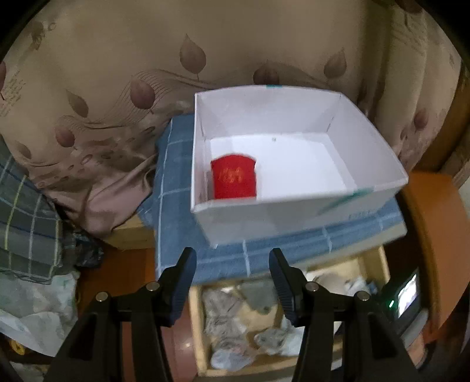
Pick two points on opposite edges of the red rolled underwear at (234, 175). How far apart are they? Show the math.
Physical size ≈ 6.3 cm
Endpoints: (211, 177), (255, 175)
Size in the image = √((255 − 211)² + (177 − 175)²) = 44 px
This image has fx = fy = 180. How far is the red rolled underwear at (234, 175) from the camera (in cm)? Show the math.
Distance = focal length × physical size / size in the image = 180 × 6.3 / 44 = 25.8 cm
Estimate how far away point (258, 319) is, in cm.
31.3
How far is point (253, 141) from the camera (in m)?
0.350
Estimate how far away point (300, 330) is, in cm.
26.0
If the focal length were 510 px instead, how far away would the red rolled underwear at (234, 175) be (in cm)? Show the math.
Distance = focal length × physical size / size in the image = 510 × 6.3 / 44 = 73.0 cm
